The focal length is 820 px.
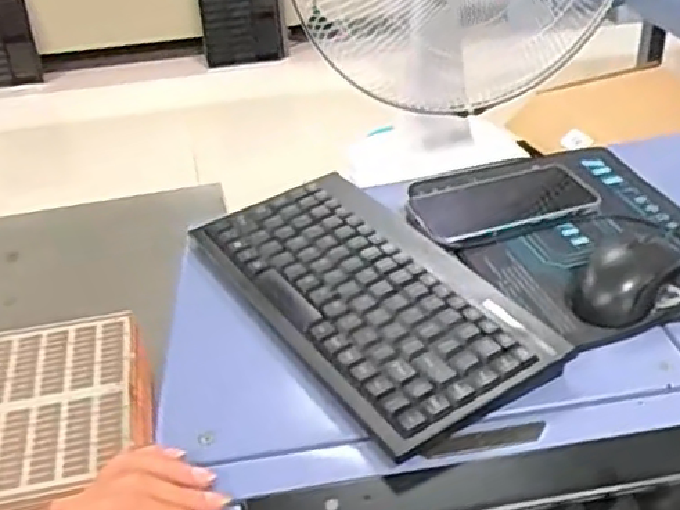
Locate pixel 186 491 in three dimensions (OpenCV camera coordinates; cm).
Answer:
(-8.7, 13.3, 46.5)

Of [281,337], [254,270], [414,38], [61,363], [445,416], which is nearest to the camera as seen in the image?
[445,416]

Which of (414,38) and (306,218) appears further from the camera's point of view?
(414,38)

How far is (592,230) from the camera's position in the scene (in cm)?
68.1

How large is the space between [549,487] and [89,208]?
1.002 m

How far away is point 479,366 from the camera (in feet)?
1.701

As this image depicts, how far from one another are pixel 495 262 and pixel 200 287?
0.763ft

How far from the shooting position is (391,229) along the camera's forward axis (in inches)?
25.98

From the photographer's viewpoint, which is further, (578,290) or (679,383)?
(578,290)

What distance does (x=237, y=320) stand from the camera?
58.8 cm

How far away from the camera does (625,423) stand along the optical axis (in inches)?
20.15

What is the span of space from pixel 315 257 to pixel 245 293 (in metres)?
0.062

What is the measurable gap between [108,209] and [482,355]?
90.9cm

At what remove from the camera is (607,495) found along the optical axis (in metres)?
0.471

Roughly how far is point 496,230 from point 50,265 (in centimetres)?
78.3

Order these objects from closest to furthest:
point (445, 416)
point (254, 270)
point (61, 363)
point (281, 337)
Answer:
point (445, 416), point (281, 337), point (254, 270), point (61, 363)

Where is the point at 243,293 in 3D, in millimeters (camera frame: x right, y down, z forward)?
(-72, 28, 609)

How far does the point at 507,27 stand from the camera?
3.647 feet

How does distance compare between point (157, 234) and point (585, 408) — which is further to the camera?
point (157, 234)

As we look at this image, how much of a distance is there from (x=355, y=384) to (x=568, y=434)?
137 millimetres

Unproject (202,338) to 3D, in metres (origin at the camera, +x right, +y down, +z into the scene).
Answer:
(-0.097, 0.059, 0.580)

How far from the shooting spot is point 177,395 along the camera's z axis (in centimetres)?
54.2

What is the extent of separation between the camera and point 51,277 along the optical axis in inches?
47.90
